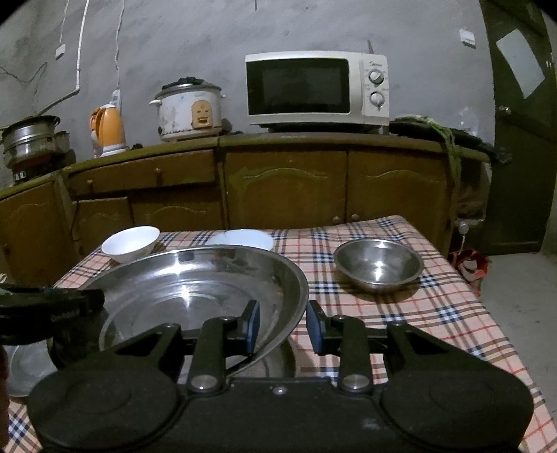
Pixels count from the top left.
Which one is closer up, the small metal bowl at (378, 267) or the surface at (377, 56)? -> the small metal bowl at (378, 267)
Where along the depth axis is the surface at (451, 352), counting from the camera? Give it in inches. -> 2.4 in
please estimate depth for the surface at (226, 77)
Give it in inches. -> 39.9 in
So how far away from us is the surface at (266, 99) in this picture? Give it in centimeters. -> 70.5 cm
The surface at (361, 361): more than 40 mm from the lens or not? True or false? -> true
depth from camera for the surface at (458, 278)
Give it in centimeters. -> 40.8 cm
